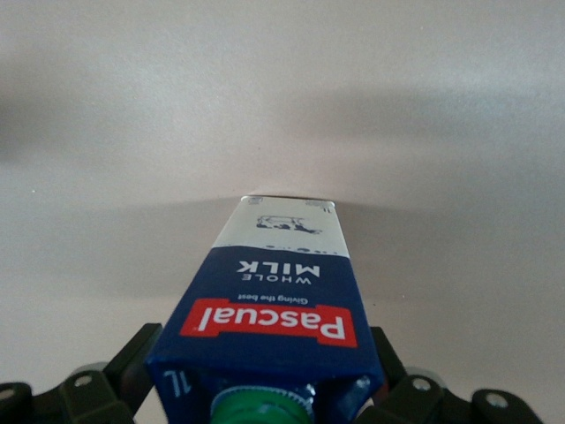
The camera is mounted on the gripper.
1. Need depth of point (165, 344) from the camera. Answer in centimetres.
10.4
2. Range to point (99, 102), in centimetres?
25.7
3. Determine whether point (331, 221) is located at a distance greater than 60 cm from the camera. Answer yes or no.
No
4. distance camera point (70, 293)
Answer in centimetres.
31.1
